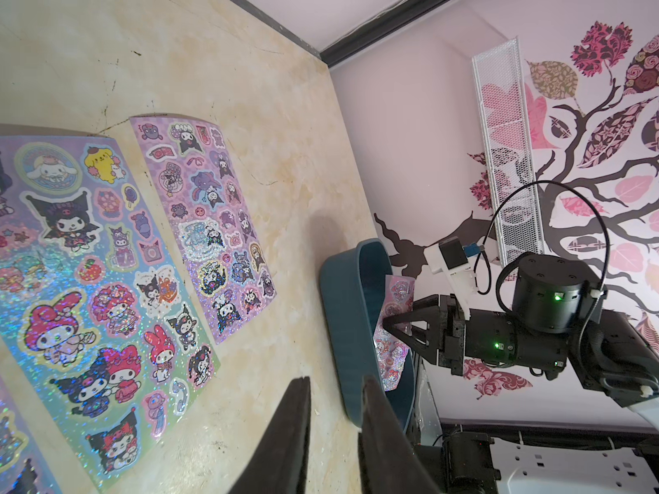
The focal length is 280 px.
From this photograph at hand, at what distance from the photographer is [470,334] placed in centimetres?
33.9

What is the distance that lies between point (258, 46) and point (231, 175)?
0.210 meters

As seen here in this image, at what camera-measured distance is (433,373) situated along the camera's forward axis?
0.836 metres

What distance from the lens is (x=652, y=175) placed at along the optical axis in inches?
21.02

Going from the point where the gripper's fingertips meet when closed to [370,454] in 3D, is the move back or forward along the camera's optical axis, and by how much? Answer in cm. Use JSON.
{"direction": "back", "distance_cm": 2.5}

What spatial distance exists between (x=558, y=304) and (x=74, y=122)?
1.395 ft

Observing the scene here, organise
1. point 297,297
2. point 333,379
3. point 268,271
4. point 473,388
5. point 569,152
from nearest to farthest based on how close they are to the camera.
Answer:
point 268,271 < point 297,297 < point 333,379 < point 569,152 < point 473,388

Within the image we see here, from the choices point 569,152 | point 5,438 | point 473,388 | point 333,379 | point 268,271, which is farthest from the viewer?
point 473,388

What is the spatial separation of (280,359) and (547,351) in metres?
0.293

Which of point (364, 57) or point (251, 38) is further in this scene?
point (364, 57)

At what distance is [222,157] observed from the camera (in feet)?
0.855

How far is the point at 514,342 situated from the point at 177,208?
37.4cm

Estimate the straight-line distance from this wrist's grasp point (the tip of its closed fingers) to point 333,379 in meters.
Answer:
0.293

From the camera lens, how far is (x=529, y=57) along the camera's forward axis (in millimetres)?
543

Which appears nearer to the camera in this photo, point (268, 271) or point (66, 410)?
point (66, 410)

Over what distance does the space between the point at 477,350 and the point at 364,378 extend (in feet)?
0.963

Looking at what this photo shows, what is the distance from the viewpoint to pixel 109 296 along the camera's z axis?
15.9 cm

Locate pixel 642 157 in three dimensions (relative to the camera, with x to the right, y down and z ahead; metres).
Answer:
(0.611, -0.163, 0.531)

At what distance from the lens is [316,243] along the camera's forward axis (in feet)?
1.306

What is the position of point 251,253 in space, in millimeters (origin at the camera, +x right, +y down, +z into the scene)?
(-76, 5, 267)

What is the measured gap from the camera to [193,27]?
0.261 metres

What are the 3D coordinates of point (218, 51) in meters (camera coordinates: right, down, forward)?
(-0.118, -0.195, 0.287)

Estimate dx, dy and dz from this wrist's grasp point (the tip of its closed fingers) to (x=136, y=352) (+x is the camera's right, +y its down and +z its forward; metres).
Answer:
(-0.115, 0.011, 0.069)

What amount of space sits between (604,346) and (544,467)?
0.250 m

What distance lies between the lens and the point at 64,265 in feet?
0.470

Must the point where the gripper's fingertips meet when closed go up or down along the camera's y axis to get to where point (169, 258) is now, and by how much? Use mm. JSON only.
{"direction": "up", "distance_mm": 40}
